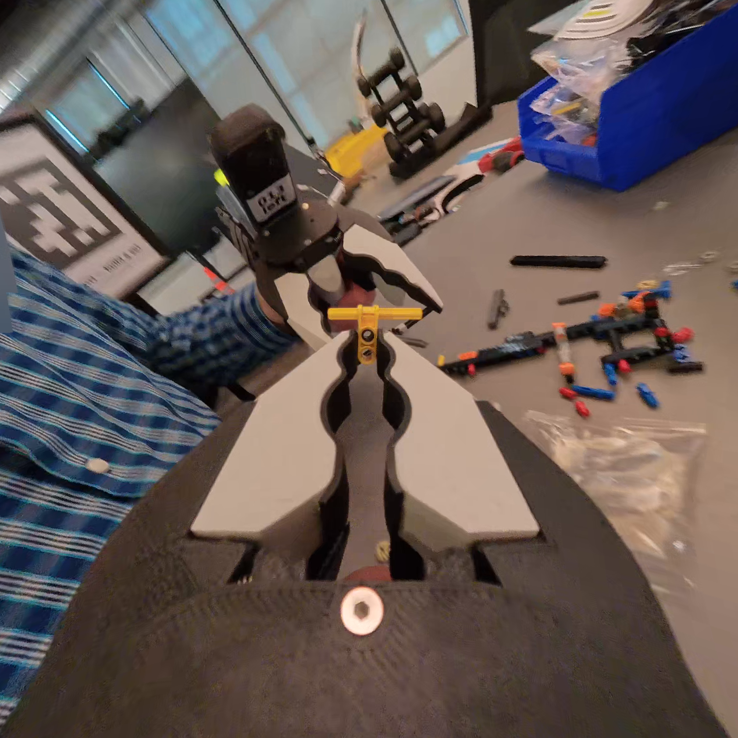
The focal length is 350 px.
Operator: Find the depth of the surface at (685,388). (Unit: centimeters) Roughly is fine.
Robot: ~21 centimeters
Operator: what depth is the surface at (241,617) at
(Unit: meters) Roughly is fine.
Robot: ~0.05 meters
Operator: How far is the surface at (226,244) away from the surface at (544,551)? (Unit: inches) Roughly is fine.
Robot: ~174 inches
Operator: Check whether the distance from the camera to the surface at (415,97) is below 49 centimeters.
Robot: No
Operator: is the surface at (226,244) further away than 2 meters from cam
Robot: Yes
